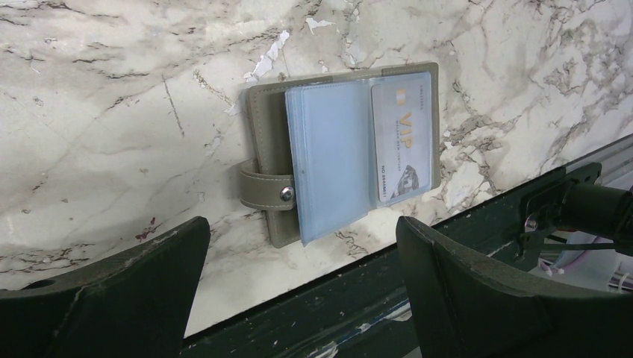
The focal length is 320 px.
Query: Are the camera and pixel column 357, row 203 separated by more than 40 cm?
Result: nope
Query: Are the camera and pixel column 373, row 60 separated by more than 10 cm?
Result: yep
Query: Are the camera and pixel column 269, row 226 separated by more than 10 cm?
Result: yep
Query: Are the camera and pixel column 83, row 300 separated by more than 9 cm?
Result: nope
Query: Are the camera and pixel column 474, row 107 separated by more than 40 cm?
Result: nope
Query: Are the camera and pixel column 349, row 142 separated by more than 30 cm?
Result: nope
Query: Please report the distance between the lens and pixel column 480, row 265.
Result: Around 8.7 cm.
